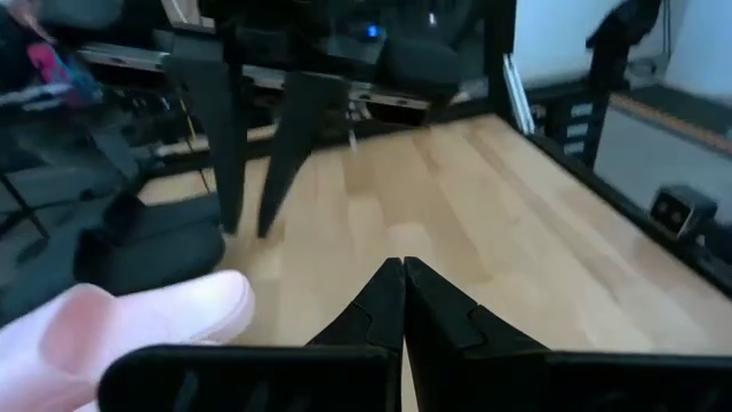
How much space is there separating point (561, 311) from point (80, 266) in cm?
47.0

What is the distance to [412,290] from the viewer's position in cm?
8.3

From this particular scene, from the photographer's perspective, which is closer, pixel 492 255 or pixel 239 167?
pixel 239 167

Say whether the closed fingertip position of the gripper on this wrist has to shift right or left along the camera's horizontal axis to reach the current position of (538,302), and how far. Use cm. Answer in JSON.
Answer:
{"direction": "right", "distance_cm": 15.5}

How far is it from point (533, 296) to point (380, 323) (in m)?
0.347

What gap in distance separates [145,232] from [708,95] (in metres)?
2.981

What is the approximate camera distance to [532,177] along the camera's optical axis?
1.789ft

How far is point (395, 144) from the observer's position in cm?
71.0

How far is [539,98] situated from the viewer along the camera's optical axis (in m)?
0.740

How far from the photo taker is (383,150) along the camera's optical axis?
27.50 inches

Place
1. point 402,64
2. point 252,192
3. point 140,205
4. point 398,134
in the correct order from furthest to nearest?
1. point 398,134
2. point 252,192
3. point 140,205
4. point 402,64

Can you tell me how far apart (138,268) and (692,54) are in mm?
3120

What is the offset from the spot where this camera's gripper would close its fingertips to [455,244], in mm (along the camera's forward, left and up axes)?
(339, -95, -22)

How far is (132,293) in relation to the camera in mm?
355

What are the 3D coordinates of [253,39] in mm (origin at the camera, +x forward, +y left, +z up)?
(179, 56, 83)

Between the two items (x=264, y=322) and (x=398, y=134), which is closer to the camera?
(x=264, y=322)

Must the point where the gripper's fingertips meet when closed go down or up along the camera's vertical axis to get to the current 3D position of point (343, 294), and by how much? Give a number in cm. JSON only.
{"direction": "down", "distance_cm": 7.3}

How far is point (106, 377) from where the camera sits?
3.5 centimetres

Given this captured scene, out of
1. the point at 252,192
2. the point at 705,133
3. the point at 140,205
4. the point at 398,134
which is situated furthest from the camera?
the point at 705,133

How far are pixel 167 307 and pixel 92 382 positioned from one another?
2.96 inches

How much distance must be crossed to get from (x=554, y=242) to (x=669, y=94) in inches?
109.24

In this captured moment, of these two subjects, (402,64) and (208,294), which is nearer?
(402,64)

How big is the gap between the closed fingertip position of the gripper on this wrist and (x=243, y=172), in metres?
0.113

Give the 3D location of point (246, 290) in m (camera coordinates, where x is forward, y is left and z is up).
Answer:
(0.327, 0.109, -0.070)

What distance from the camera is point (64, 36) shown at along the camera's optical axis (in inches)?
6.56

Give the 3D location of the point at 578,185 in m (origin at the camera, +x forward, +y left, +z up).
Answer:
(0.511, -0.290, 0.034)

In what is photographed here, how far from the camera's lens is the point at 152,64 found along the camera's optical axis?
196 mm
